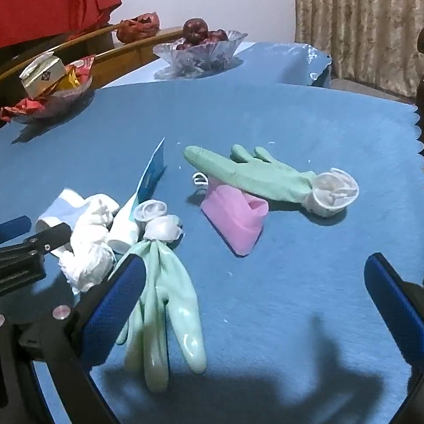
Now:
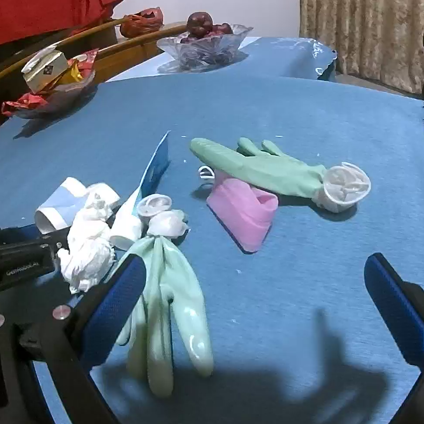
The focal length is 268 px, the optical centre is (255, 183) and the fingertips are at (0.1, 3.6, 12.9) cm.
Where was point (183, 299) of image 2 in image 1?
[178, 300]
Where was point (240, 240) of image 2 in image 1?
[232, 244]
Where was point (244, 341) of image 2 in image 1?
[235, 339]
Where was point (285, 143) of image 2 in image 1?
[277, 149]
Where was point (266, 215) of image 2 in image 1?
[257, 220]
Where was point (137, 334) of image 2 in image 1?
[134, 334]
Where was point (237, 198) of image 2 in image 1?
[228, 203]
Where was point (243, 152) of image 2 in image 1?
[235, 159]
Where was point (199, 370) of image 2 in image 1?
[193, 367]
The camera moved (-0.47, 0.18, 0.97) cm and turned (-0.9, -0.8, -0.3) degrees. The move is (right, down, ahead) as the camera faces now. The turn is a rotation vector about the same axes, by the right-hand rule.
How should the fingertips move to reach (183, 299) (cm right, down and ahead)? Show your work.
In image 1: (178, 300)
Lens distortion: too large to triangulate
Depth ≈ 15.5 cm
Right of the camera ≈ -4.6 cm
Down from the camera ≈ 7.4 cm
Offset = (right, down, depth) - fingertips = (-4.6, 7.4, 15.5) - (0.1, 3.6, 12.9) = (-4.7, 3.8, 2.6) cm
If I closed now, would that point be between the fingertips? no
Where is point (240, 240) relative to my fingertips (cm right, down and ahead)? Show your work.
In image 1: (232, 244)
Lens distortion: small
With the camera's turn undone = (232, 244) rotated by (0.9, 0.8, 0.3) degrees = (236, 239)
Shift in x = 236 - 240 = -4 px, too small to triangulate
Depth ≈ 20.5 cm
Right of the camera = (x - centre x) · depth / focal length = (240 - 255) · 20.5 / 268 = -1.1 cm
Down from the camera = (y - centre y) · depth / focal length = (240 - 183) · 20.5 / 268 = 4.4 cm
Offset = (right, down, depth) - fingertips = (-1.1, 4.4, 20.5) - (0.1, 3.6, 12.9) = (-1.2, 0.8, 7.6) cm
If I closed now, would that point be between the fingertips? no
